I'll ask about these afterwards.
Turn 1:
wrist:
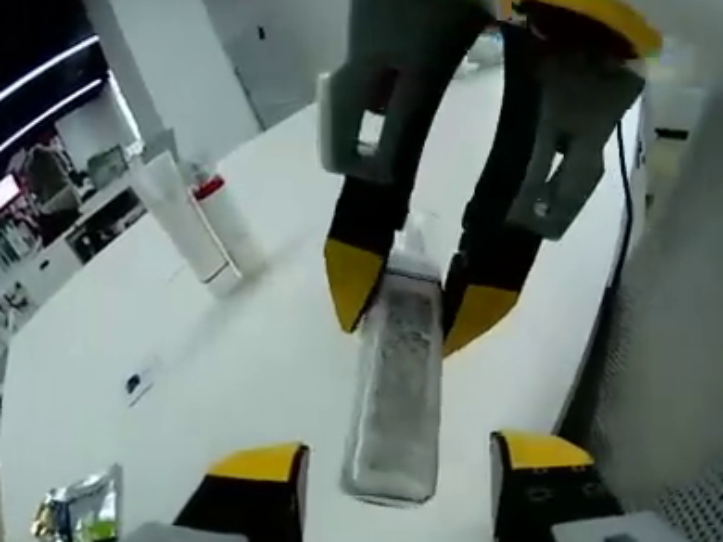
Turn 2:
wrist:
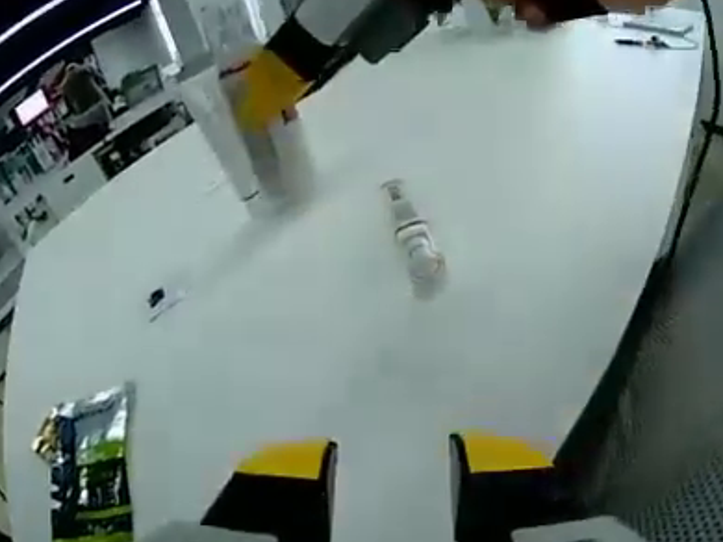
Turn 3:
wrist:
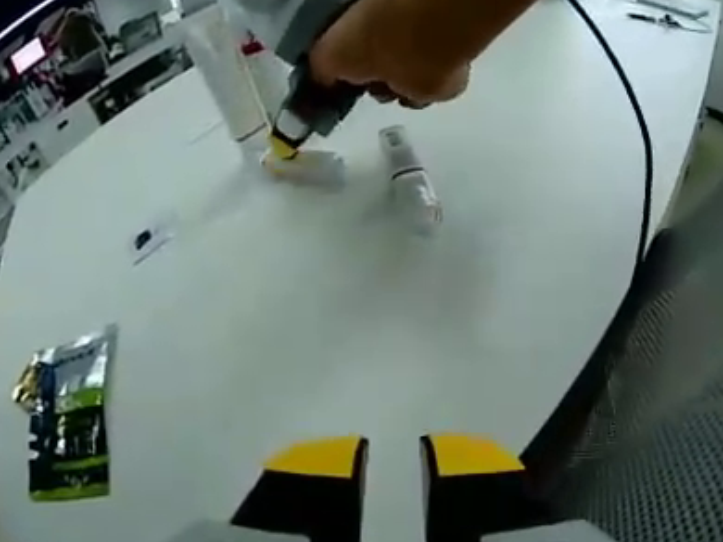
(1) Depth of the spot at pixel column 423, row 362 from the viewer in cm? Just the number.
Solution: 21.9
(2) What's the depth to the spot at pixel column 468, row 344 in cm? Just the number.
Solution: 22.0
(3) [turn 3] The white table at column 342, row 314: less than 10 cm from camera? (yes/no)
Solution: no
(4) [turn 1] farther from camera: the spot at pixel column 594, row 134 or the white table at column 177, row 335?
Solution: white table at column 177, row 335
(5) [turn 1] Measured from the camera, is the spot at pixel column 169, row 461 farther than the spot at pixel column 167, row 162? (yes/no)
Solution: no
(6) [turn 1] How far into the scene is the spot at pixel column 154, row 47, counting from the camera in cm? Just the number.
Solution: 220.5
